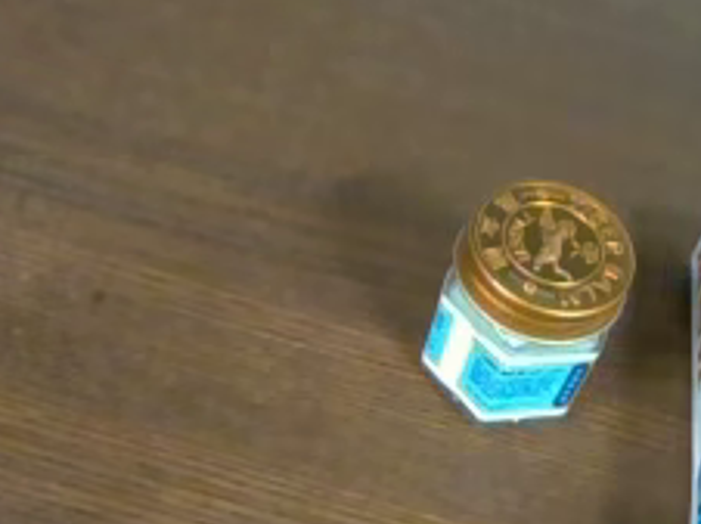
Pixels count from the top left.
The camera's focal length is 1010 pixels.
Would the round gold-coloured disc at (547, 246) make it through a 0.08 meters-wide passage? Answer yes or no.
Yes.
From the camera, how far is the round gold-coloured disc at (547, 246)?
0.225 meters.
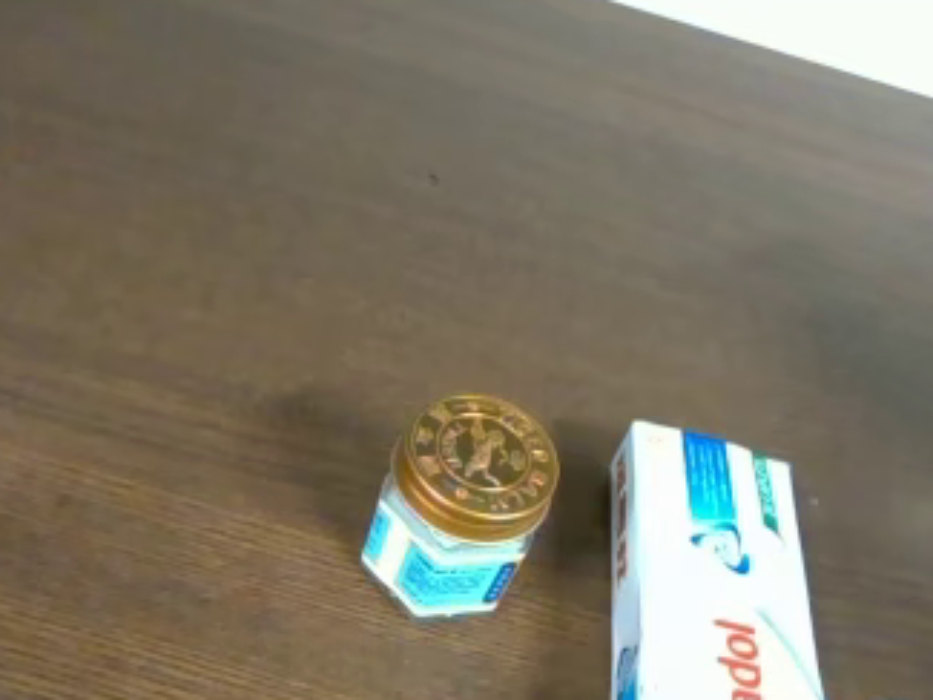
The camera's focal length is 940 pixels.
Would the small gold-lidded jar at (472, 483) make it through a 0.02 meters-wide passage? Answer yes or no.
No.
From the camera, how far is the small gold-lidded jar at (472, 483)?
0.219 meters.
